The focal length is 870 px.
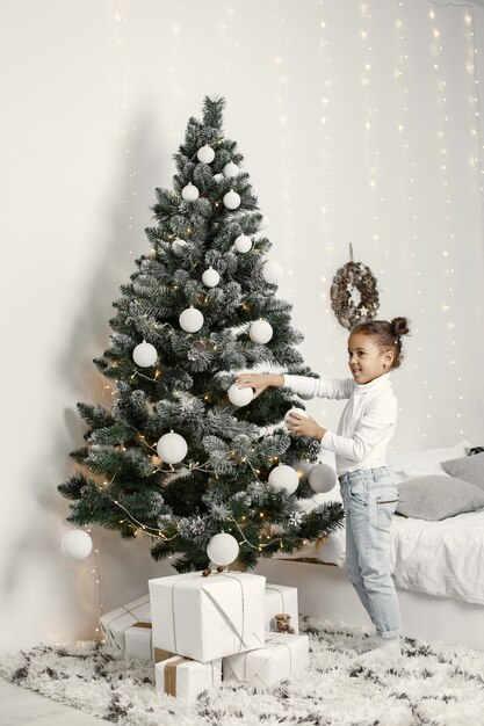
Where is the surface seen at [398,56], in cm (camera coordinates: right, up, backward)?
(87, 171, -488)

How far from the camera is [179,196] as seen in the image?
3.06m

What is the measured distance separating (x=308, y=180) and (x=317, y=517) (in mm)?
1921

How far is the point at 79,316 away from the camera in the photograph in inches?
132

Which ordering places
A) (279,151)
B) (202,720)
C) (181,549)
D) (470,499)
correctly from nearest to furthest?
(202,720), (181,549), (470,499), (279,151)

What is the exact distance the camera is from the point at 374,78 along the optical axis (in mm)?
4707

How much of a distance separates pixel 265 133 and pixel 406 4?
1.53m

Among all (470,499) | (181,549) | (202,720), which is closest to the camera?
(202,720)

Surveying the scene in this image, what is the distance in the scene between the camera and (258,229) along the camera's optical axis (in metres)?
3.06

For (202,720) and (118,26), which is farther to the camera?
(118,26)

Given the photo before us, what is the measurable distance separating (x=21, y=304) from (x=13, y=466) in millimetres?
589

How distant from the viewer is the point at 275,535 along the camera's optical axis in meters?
3.02

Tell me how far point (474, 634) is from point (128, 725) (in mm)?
1216

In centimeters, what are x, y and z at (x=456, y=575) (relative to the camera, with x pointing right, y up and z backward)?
(71, -71, -290)

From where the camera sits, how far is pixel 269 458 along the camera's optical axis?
9.49ft

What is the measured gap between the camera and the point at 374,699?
2.42 metres

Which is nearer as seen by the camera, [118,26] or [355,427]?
[355,427]

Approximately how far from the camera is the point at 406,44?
16.2 ft

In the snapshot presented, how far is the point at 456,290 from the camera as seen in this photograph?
16.8 ft

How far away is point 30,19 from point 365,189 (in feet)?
6.60

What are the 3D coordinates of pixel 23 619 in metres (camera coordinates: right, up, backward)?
(-0.78, -0.92, -3.13)

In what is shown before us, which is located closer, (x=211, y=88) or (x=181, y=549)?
(x=181, y=549)

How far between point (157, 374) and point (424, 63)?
3057 mm
